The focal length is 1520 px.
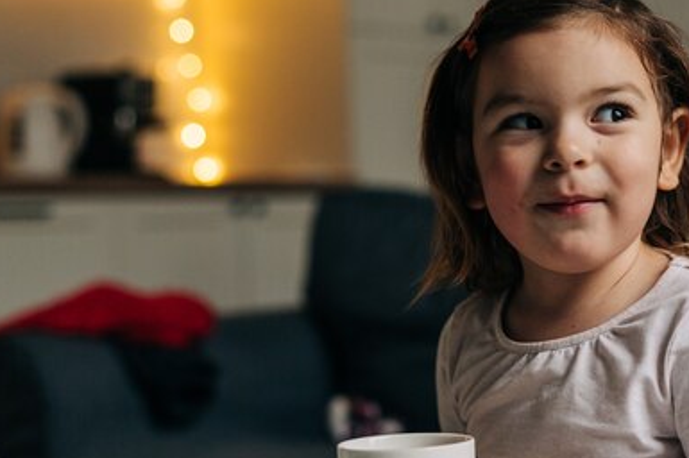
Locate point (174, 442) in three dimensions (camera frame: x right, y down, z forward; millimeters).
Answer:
(-307, 387, 2753)

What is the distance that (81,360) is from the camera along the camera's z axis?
8.94ft

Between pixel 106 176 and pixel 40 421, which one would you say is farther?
pixel 106 176

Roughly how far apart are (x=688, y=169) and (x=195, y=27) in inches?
162

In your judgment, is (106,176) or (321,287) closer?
(321,287)

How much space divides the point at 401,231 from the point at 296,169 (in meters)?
1.88

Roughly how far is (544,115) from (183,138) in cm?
413

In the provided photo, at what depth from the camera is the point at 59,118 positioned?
4384 mm

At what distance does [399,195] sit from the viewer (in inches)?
124

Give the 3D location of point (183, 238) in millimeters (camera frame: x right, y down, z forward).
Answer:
(-456, 28, 4328)

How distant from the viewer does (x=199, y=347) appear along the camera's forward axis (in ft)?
9.61

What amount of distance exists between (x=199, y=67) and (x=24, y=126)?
0.95 metres

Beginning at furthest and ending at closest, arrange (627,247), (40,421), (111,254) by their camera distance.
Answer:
(111,254) > (40,421) > (627,247)

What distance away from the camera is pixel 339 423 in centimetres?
293

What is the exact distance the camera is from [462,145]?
3.79ft

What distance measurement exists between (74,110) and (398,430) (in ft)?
6.39

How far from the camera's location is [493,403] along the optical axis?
1046mm

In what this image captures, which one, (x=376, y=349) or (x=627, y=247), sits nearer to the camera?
(x=627, y=247)

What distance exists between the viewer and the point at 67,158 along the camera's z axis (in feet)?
14.4

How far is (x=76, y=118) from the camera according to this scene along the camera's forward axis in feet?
14.5

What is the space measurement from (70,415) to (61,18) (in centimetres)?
233

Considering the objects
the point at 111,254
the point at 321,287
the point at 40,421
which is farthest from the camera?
the point at 111,254

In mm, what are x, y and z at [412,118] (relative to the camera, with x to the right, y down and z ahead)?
(218, -353, 4870)
